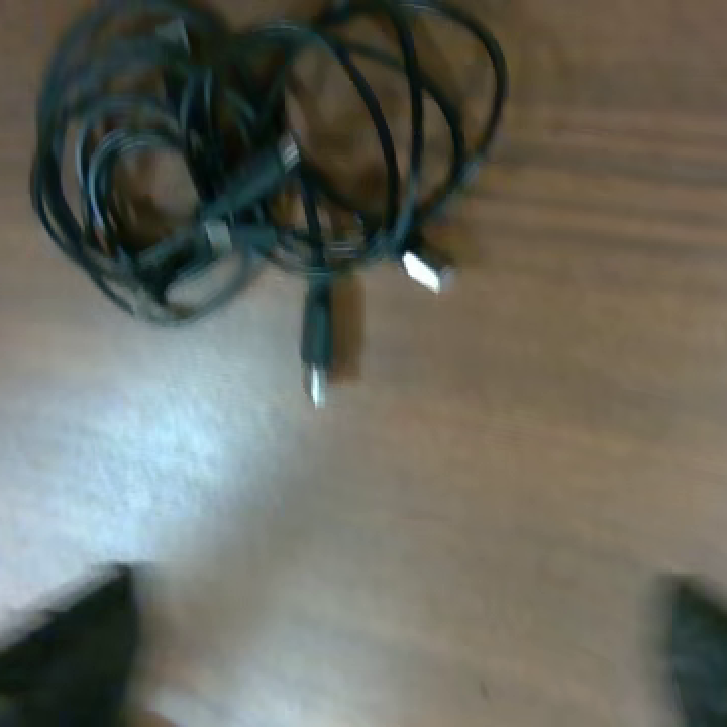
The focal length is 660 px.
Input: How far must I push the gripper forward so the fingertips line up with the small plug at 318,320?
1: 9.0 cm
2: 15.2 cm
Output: 2: 15.2 cm
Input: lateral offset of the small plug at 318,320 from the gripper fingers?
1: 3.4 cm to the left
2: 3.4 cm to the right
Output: 1: 3.4 cm to the left
